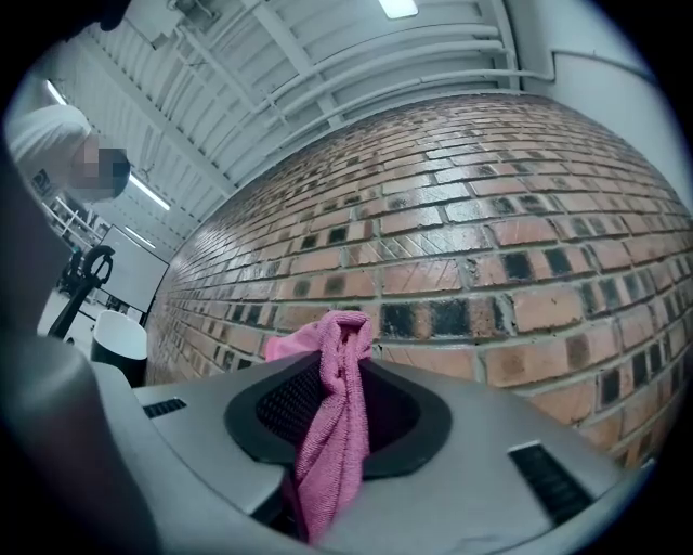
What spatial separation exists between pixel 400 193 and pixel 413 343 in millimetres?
298

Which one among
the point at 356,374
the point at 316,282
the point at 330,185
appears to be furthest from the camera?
the point at 330,185

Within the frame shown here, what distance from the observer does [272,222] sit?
55.1 centimetres

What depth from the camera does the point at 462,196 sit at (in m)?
0.248

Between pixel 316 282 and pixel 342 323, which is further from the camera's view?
pixel 316 282

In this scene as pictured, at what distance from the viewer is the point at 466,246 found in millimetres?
208

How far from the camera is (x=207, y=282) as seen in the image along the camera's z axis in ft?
2.044

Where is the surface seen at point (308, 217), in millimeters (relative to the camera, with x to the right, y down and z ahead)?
(-98, -161, 442)

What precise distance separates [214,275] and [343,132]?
1.063 m

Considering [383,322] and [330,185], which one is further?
[330,185]

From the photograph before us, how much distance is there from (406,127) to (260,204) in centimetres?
76.6

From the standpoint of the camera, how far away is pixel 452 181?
27.6 centimetres

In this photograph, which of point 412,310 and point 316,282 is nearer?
point 412,310

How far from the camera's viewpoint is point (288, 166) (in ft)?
3.032

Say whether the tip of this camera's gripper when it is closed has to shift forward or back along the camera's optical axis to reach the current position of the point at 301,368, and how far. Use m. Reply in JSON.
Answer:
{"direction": "back", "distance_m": 0.026}

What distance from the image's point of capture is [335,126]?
3.484ft

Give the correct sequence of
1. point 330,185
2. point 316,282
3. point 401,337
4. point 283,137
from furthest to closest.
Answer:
point 283,137 > point 330,185 > point 316,282 > point 401,337

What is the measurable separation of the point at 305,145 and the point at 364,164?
97.6cm

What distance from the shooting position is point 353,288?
0.264m

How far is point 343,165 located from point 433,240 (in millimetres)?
469

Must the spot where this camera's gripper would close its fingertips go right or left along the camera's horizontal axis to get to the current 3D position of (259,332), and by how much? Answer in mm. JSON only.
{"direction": "left", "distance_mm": 169}

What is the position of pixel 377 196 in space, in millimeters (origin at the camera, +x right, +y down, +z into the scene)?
(80, -179, 352)

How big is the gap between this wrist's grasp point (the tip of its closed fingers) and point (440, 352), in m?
0.141

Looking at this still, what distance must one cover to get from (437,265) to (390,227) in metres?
0.116

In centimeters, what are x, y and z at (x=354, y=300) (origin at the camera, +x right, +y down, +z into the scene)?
(1.8, 4.1, 25.2)

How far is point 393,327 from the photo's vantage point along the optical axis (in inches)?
8.11

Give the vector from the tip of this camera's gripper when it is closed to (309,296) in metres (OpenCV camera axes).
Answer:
(-0.055, -0.012, 0.192)
